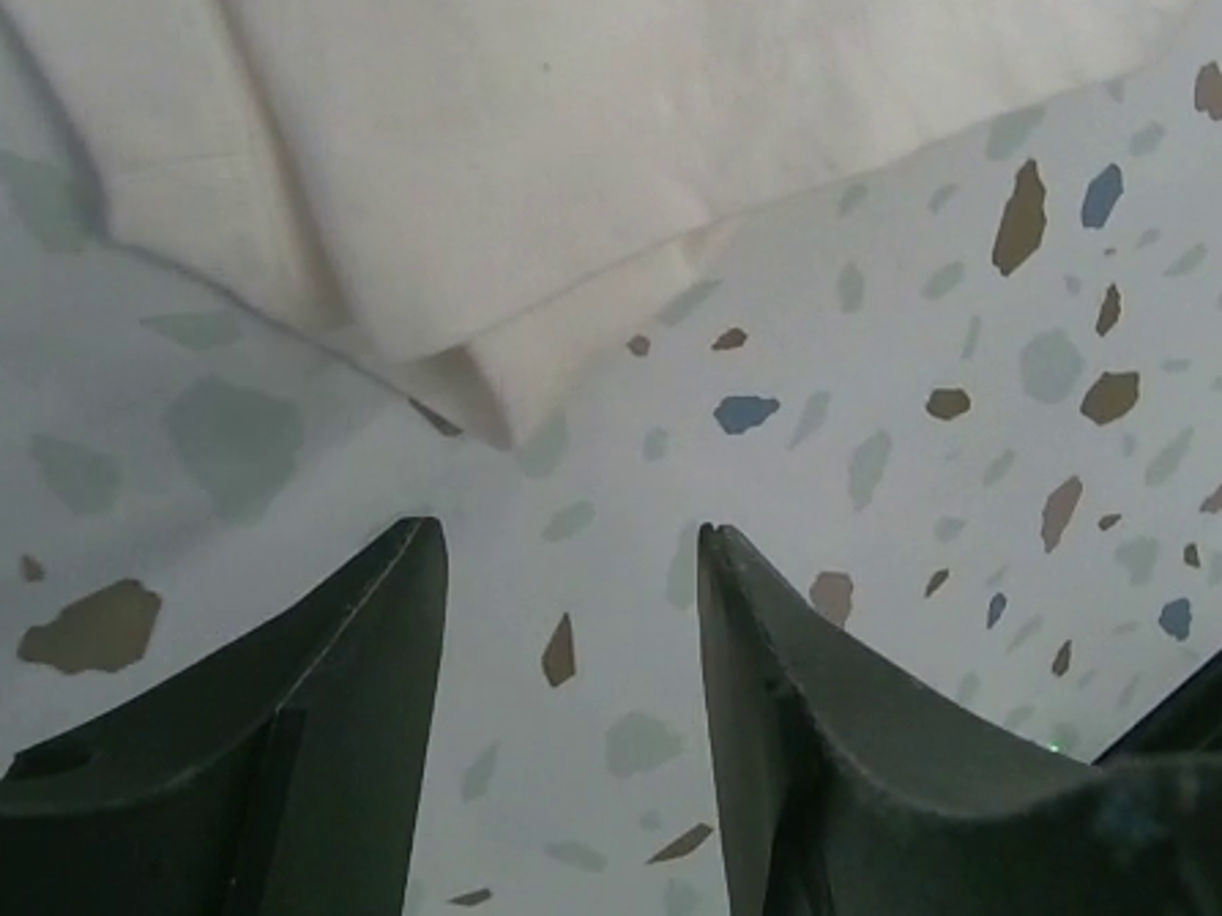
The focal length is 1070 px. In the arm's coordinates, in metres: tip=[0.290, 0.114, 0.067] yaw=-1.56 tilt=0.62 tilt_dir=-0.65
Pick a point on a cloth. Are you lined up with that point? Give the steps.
Cloth: pixel (430, 17)
Going straight down, the gripper lands at: (454, 394)
Error right in the picture ~ 0.000 m
Error up in the picture ~ 0.066 m
Picture right, in the arm's axes = (cos(yaw), sin(yaw)) = (cos(-1.56), sin(-1.56)) = (0.011, -1.000)
Picture up, in the arm's axes = (-sin(yaw), cos(yaw)) = (1.000, 0.011)
Move = error right * picture right + error up * picture up = 0.000 * (0.011, -1.000) + 0.066 * (1.000, 0.011) = (0.066, 0.001) m
Target = tip + move = (0.290, 0.114) + (0.066, 0.001) = (0.356, 0.115) m
Distance to move = sqrt(0.066**2 + 0.001**2) = 0.066 m
Lined up (within 0.02 m)? 0.066 >= 0.02, so no
